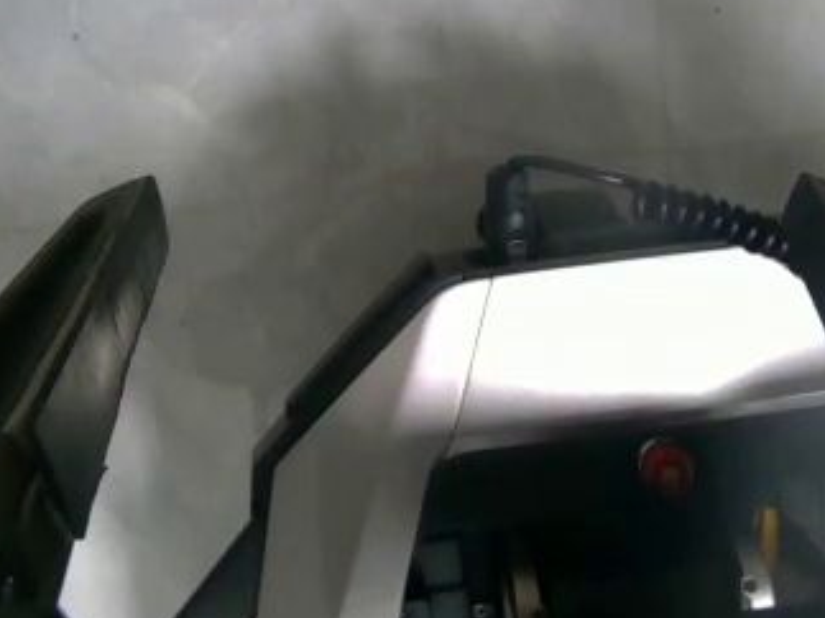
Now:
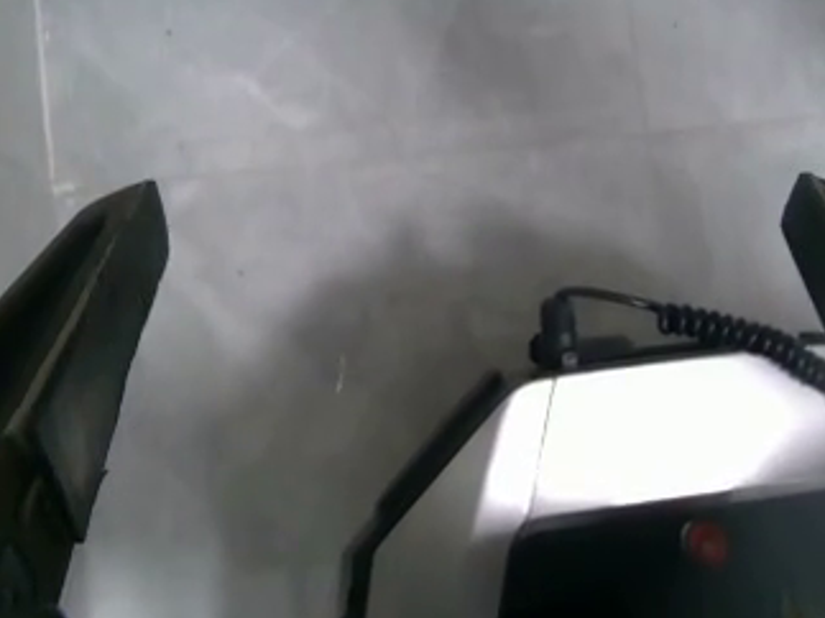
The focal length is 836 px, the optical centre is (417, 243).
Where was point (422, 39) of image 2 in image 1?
[393, 36]
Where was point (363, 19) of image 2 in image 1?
[318, 11]
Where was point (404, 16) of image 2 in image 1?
[370, 6]
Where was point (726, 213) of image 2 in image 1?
hidden
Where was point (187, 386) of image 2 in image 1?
[133, 434]
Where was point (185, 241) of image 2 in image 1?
hidden
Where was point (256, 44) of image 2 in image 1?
[184, 48]
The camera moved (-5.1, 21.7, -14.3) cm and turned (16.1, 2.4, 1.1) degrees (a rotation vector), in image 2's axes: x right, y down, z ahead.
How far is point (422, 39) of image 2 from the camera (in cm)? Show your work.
In image 1: (393, 36)
Lens distortion: small
Without the rotation = (393, 36) rotated by (-16.1, -2.4, -1.1) degrees = (357, 276)
Shift in y = 276 - 39 = 237 px
Pixels from centre = 276 - 243 = 33 px
Depth = (focal length · move down - pixels from centre · move ahead) / shift = (836 · 21.7 - 33 · (-14.3)) / 237 = (18141.2 - (-471.9)) / 237 = 18613.1 / 237 = 78.5 cm
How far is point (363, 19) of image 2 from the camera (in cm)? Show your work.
In image 1: (318, 11)
Lens distortion: small
Without the rotation = (318, 11) rotated by (-16.1, -2.4, -1.1) degrees = (284, 253)
Shift in y = 253 - 19 = 234 px
Pixels from centre = 253 - 243 = 10 px
Depth = (focal length · move down - pixels from centre · move ahead) / shift = (836 · 21.7 - 10 · (-14.3)) / 234 = (18141.2 - (-143)) / 234 = 18284.2 / 234 = 78.1 cm
